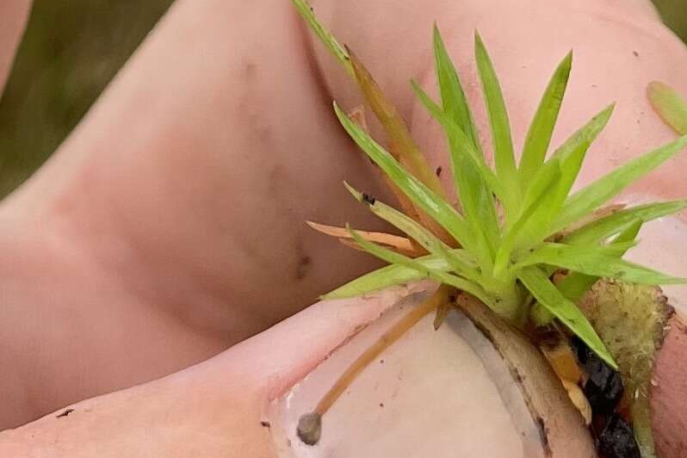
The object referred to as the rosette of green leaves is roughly 1.7 centimetres long.
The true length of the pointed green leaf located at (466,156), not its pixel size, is 1.1 centimetres.
